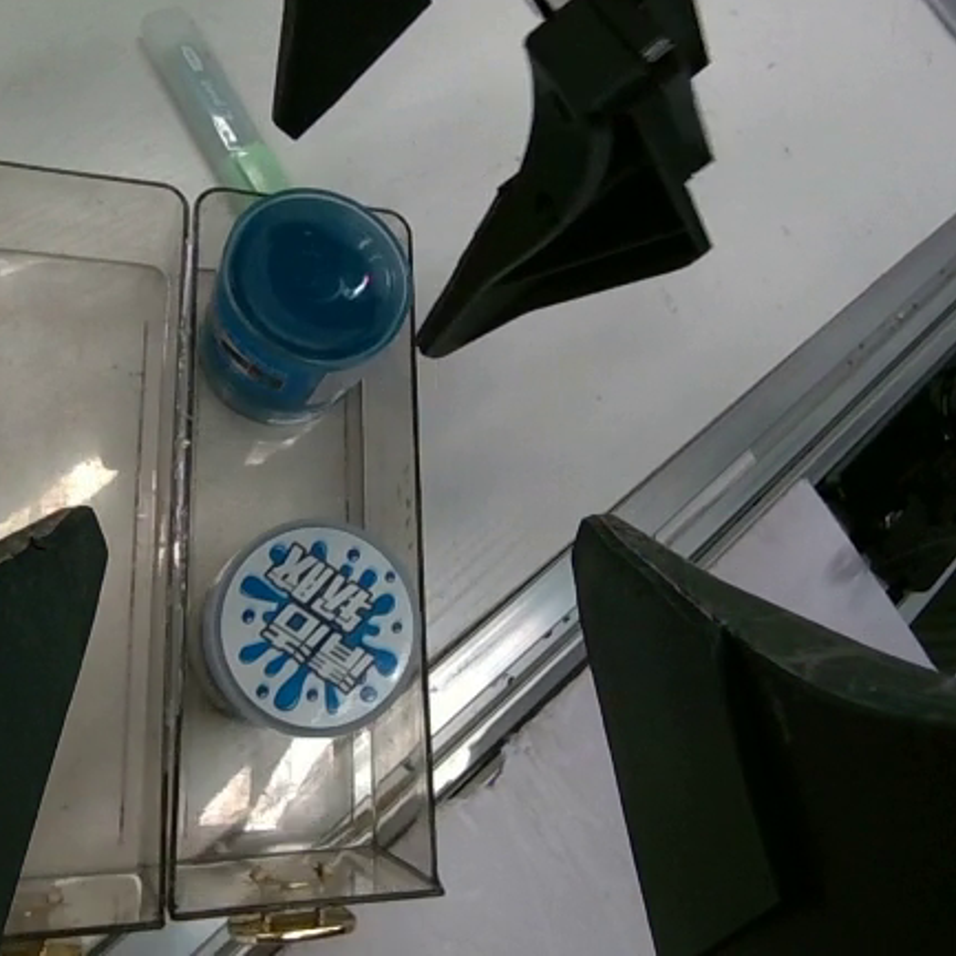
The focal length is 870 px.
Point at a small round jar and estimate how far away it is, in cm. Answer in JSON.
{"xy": [305, 641], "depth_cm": 25.3}
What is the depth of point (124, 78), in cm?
36.4
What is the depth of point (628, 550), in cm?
12.3
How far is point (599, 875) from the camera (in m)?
0.330
